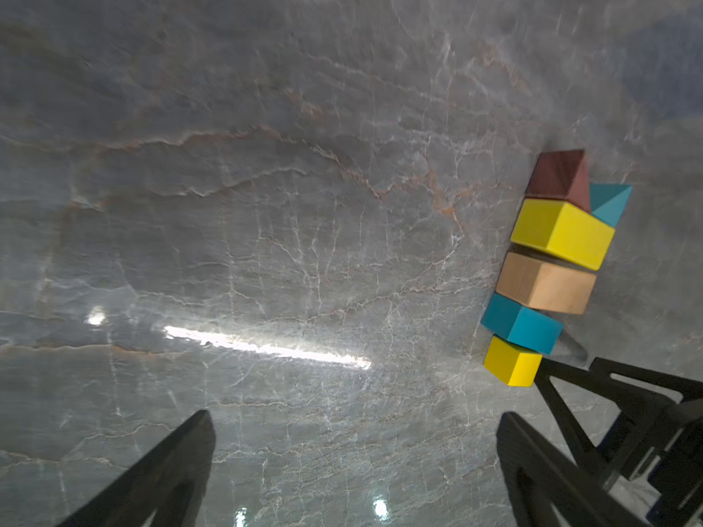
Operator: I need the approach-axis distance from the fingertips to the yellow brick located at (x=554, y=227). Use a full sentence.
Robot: Along the tool axis, the yellow brick located at (x=554, y=227) sits beyond the tool tip by 4.4 in.
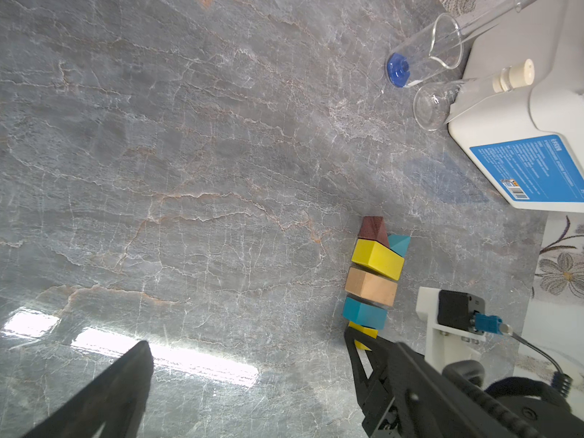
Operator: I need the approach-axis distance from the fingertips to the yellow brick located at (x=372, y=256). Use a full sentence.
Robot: Along the tool axis, the yellow brick located at (x=372, y=256) sits beyond the tool tip by 7.1 in.
